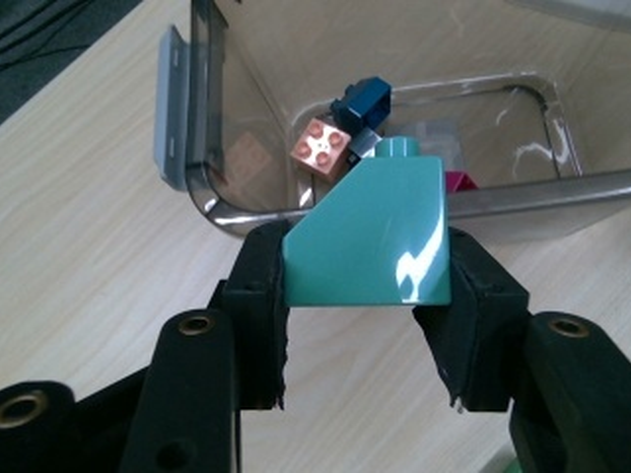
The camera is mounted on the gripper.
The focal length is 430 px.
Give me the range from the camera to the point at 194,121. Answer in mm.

195 millimetres

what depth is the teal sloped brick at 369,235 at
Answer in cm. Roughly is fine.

9 centimetres

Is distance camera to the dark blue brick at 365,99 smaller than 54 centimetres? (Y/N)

Y

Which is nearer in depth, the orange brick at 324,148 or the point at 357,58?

the orange brick at 324,148

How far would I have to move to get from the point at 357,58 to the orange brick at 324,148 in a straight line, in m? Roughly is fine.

0.10 metres

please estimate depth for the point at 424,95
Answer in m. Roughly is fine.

0.32 metres

